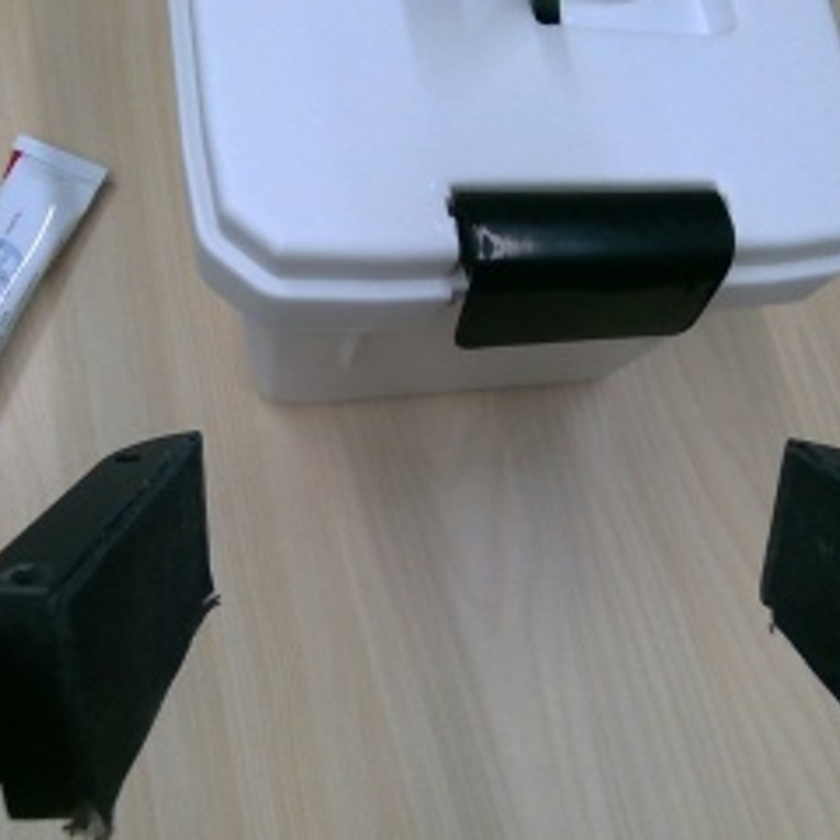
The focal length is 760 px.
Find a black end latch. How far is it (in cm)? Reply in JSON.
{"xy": [596, 264], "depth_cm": 17.5}
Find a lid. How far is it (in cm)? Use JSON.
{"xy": [390, 106], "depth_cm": 17.1}
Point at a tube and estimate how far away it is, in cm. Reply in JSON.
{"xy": [50, 187], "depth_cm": 28.8}
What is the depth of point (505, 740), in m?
0.287
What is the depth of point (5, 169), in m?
0.297
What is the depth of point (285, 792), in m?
0.265
